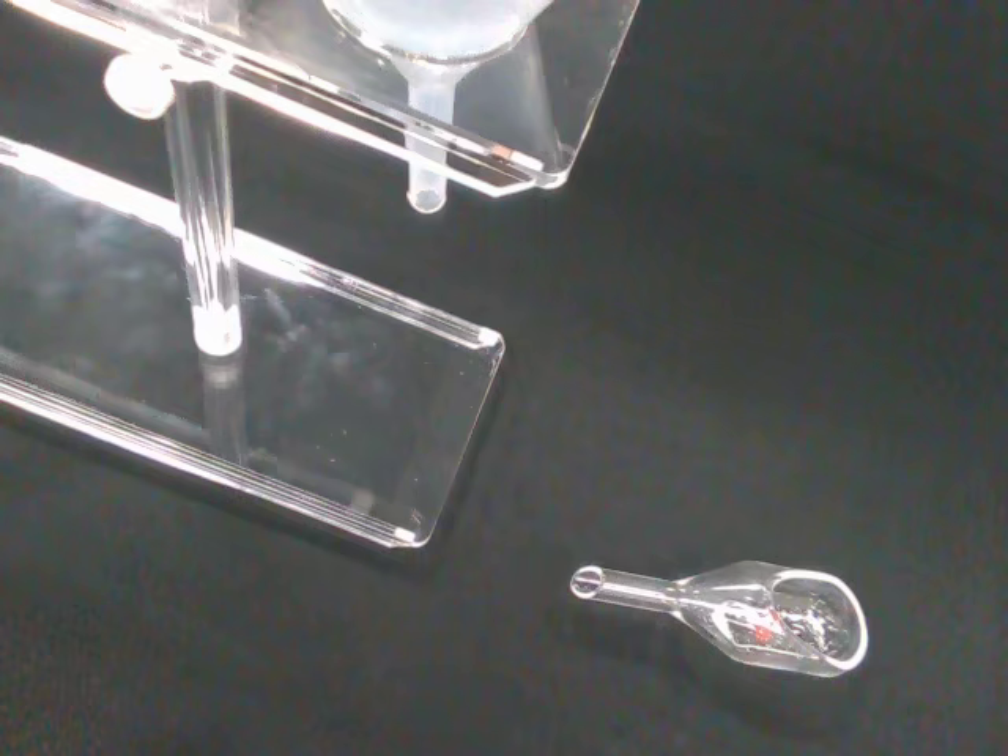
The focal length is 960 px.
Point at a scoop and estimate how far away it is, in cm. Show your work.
Pixel: (756, 616)
Edges: (569, 584), (867, 632)
Span in pixels = √((867 − 569)² + (632 − 584)²) = 302 px
Actual span ≈ 10.9 cm
Depth = focal length × actual span / span in pixels = 960 × 10.9 / 302 = 34.6 cm
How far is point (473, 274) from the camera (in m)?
0.404
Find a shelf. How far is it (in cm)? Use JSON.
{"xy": [528, 134], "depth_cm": 19.2}
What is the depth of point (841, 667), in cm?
34.1
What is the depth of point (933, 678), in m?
0.360
